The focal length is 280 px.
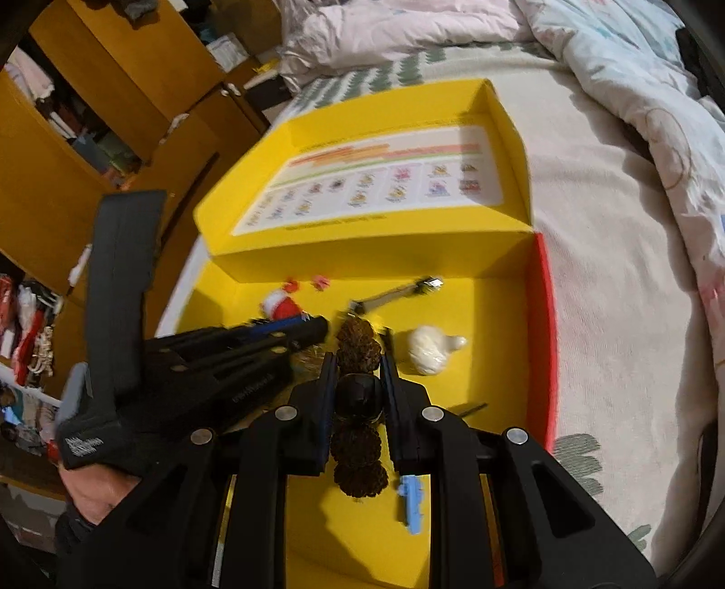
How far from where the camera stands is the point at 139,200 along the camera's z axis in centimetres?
7.5

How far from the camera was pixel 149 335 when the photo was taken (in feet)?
2.608

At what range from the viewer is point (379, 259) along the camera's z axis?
224 millimetres

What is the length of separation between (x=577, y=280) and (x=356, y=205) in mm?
197

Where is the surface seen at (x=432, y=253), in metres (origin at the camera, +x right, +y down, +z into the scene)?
(0.055, -0.028, 0.202)

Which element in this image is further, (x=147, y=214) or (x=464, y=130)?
(x=464, y=130)

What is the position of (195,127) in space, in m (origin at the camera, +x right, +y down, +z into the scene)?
(-0.640, -0.642, 0.826)

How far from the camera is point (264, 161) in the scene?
356 millimetres

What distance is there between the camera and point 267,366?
0.109m

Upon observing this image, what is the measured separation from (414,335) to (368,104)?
1.123 ft

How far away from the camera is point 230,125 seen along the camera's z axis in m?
1.166

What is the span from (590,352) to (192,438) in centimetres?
22.8

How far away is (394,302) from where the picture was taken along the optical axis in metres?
0.225

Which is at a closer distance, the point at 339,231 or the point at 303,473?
the point at 303,473

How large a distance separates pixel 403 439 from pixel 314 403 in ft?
0.101

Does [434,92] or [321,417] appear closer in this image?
[321,417]

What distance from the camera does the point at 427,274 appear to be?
22.2 cm

